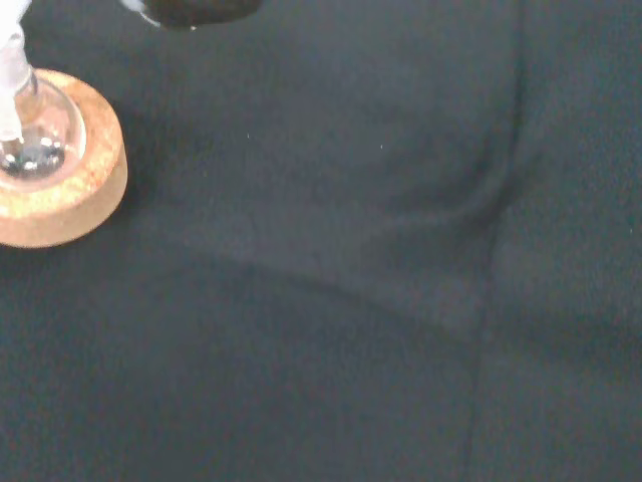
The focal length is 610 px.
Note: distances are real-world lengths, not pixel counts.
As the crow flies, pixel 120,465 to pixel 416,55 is 28.0 cm.
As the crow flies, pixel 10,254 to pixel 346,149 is 17.3 cm.
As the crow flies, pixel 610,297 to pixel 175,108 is 25.1 cm.
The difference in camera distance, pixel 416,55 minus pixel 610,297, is 5.1 cm.
